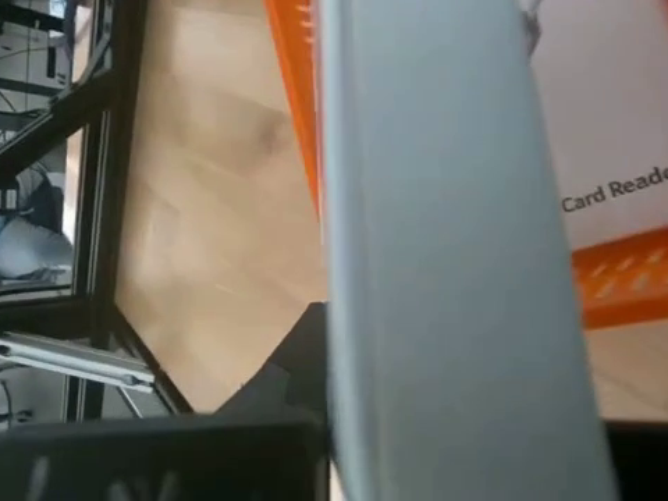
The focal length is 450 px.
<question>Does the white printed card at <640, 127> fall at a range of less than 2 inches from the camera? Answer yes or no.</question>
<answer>no</answer>
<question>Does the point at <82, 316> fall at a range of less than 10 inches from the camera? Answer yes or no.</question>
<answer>no</answer>
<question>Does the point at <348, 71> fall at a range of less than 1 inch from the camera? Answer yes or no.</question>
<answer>no</answer>
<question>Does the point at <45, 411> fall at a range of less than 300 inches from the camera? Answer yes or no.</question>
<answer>yes</answer>
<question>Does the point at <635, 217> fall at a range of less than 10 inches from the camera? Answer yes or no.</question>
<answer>yes</answer>
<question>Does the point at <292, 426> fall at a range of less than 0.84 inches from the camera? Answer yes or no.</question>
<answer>no</answer>
